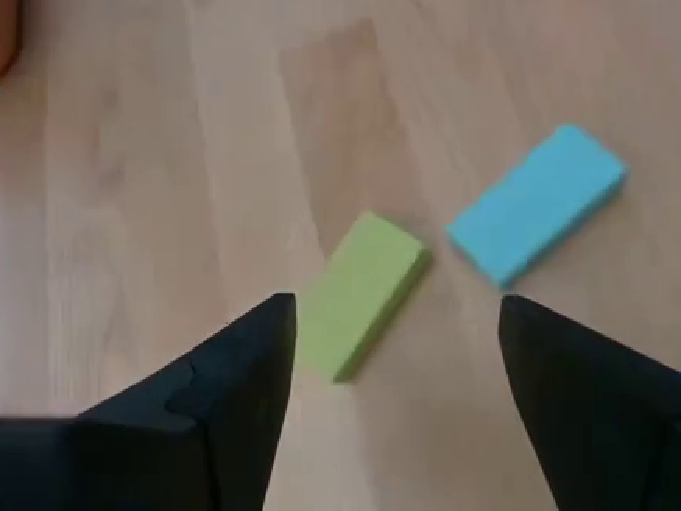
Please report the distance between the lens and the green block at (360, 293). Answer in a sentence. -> The distance between the lens and the green block at (360, 293) is 18.7cm.
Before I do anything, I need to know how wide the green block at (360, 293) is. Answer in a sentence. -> The width across the green block at (360, 293) works out to 3.1cm.
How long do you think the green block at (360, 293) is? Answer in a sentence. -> The true length of the green block at (360, 293), not its pixel size, is 6.4cm.
